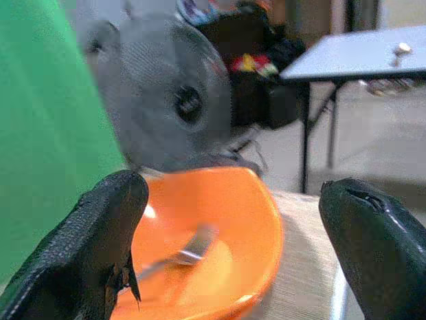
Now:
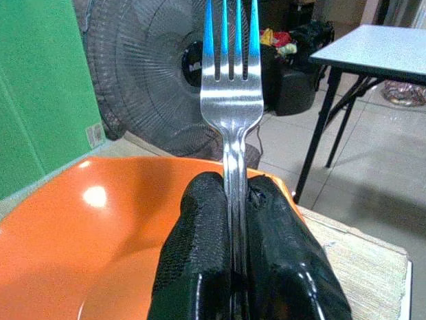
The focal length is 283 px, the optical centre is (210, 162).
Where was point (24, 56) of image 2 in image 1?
[69, 128]
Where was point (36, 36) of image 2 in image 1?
[74, 113]
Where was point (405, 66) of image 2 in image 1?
[360, 67]
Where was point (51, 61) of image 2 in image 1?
[85, 127]
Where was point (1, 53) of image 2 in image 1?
[55, 129]
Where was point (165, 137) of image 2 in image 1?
[173, 167]
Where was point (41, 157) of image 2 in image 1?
hidden
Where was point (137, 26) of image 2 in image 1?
[135, 85]
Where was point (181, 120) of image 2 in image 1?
[183, 151]
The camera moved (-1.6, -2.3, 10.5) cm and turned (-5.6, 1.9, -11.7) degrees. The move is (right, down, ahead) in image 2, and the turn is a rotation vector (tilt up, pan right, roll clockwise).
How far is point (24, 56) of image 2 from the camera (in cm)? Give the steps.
Same point in image 1: (69, 128)
Lens distortion: small
With the camera's turn undone = (69, 128) rotated by (5.6, -1.9, 11.7) degrees = (67, 69)
Shift in x = 67 − 24 = 43 px
Pixels from centre = 67 − 210 = -143 px
Depth = (focal length × move right − pixels from centre × move ahead) ÷ shift = (283 × (-1.6) − (-143) × 10.5) ÷ 43 = (-452.8 − (-1501.5)) ÷ 43 = 1048.7 ÷ 43 = 24.4 cm
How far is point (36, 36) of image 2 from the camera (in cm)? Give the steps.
Same point in image 1: (74, 113)
Lens distortion: small
With the camera's turn undone = (74, 113) rotated by (5.6, -1.9, 11.7) degrees = (75, 54)
Shift in x = 75 − 36 = 39 px
Pixels from centre = 75 − 210 = -135 px
Depth = (focal length × move right − pixels from centre × move ahead) ÷ shift = (283 × (-1.6) − (-135) × 10.5) ÷ 39 = (-452.8 − (-1417.5)) ÷ 39 = 964.7 ÷ 39 = 24.7 cm
